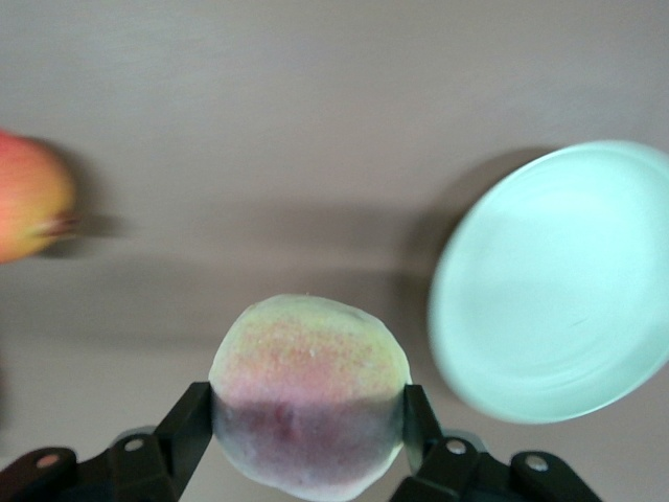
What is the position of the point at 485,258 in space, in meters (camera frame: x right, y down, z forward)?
(0.114, 0.005, 0.309)

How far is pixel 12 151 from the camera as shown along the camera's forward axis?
0.674 ft

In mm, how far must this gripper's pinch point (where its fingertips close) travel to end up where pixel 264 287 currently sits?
146

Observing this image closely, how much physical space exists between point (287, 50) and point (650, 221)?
1.002 ft

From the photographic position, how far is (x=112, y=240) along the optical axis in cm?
27.5

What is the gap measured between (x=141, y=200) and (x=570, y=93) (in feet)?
1.024

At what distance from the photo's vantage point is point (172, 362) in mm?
305

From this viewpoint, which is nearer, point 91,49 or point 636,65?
point 91,49

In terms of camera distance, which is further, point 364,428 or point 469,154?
point 469,154

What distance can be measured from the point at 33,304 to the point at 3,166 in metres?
0.120

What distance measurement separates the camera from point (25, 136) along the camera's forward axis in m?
0.251

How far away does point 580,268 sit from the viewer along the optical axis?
326mm

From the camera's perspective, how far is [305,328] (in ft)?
0.461

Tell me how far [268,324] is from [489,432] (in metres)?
0.306

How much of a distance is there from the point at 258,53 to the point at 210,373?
0.668ft

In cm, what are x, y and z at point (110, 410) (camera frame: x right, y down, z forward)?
(-17.4, 12.1, 30.8)

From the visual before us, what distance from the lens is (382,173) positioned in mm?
288

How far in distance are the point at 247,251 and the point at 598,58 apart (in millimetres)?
288

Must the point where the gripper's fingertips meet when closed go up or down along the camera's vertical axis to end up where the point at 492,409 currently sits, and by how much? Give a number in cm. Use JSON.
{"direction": "down", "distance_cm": 6.9}

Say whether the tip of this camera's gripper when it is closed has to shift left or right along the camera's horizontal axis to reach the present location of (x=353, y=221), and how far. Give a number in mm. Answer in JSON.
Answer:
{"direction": "right", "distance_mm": 23}

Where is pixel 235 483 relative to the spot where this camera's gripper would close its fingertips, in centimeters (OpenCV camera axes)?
(-7.5, 13.7, 17.8)

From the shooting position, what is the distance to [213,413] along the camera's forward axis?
143mm

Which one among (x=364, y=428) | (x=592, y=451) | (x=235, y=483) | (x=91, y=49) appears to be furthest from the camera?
(x=592, y=451)

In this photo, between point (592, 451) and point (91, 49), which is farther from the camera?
point (592, 451)

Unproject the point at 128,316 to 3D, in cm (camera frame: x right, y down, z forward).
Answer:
(-15.1, 4.6, 29.0)

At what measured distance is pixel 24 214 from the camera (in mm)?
209

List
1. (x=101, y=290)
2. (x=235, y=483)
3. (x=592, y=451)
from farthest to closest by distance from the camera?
(x=592, y=451), (x=235, y=483), (x=101, y=290)
